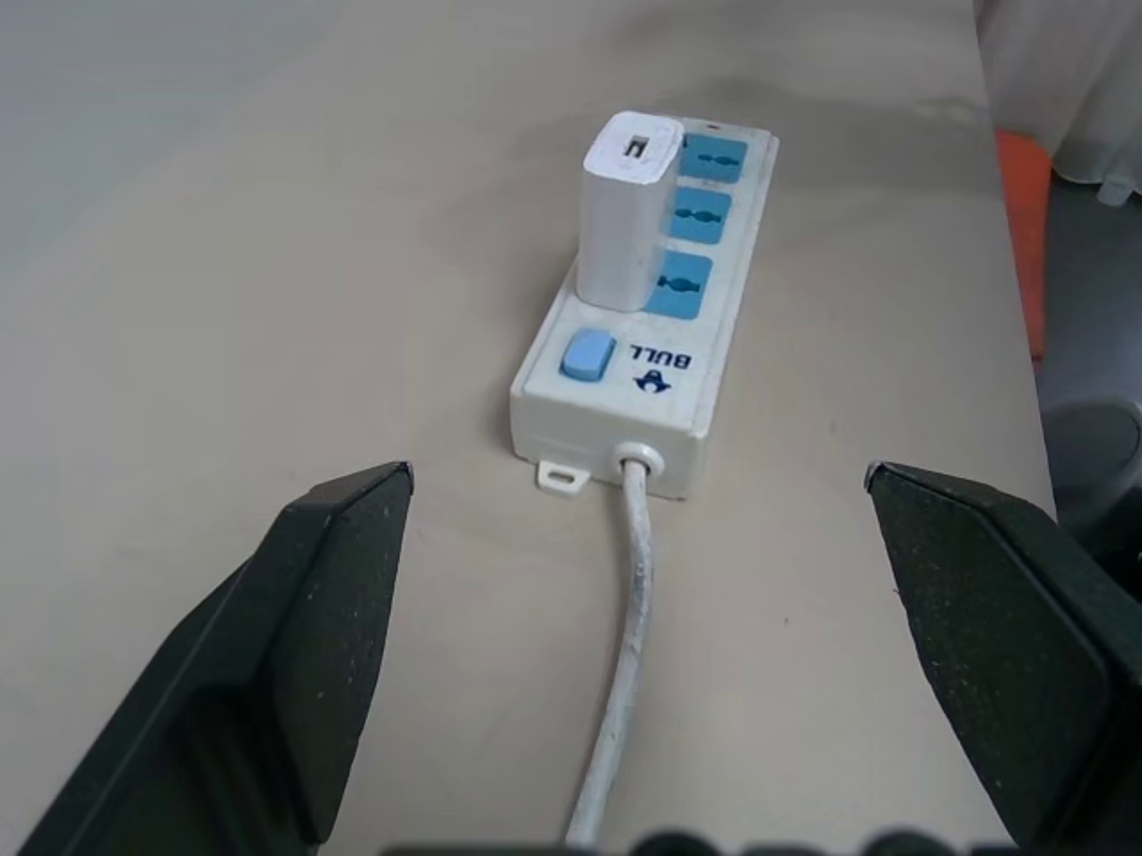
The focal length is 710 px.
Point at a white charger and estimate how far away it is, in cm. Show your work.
Pixel: (623, 213)
Endpoints: (608, 307), (638, 115)
Apparent size = √((638 - 608)² + (307 - 115)²) = 194 px
True size ≈ 5.6 cm
Distance = focal length × true size / apparent size = 710 × 5.6 / 194 = 20.5 cm
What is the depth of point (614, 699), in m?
0.17
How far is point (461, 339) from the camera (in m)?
0.25
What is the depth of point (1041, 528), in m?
0.07
